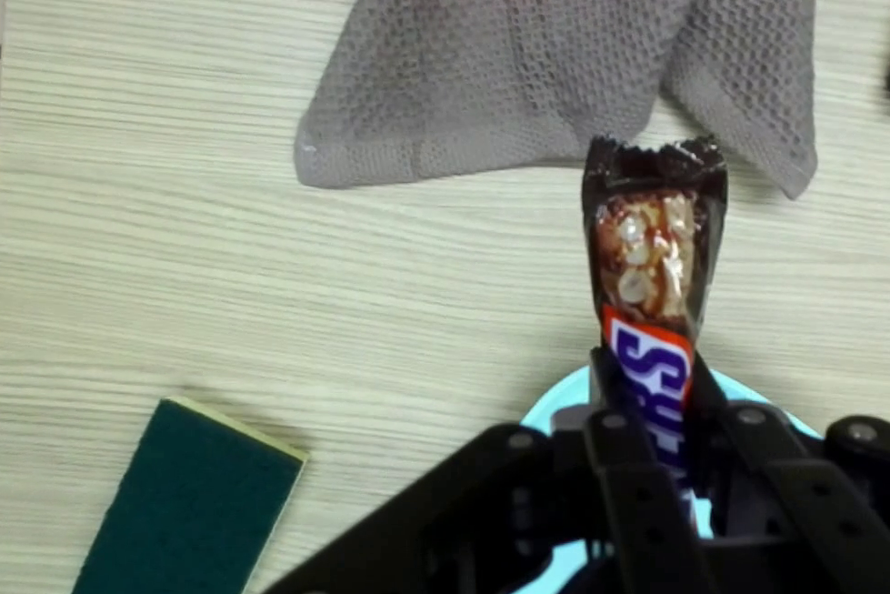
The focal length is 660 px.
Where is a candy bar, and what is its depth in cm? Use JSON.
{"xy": [646, 255], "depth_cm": 14.3}
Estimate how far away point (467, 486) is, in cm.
10.8
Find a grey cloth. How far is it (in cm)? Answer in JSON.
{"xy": [483, 91], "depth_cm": 30.4}
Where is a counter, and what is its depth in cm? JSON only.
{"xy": [210, 274], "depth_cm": 31.1}
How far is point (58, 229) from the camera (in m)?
0.307
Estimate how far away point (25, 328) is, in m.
0.310
